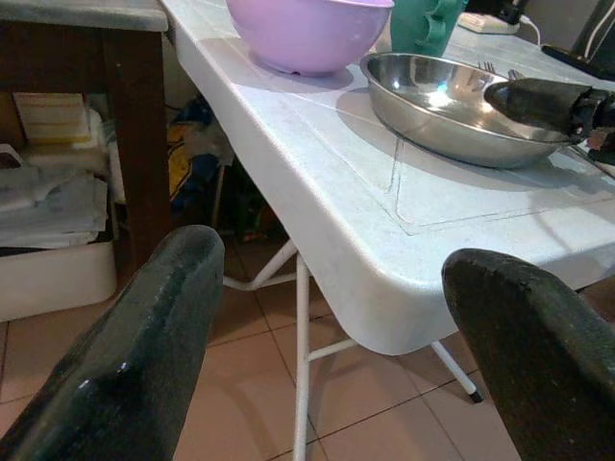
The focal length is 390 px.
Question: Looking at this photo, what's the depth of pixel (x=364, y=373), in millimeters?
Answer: 931 millimeters

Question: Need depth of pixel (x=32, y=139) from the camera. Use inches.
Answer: 35.3 inches

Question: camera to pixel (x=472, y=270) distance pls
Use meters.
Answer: 0.087 meters

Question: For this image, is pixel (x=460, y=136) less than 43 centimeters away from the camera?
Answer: yes

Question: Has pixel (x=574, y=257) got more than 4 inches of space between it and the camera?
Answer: yes

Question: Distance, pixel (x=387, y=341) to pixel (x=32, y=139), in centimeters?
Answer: 101.7 centimeters

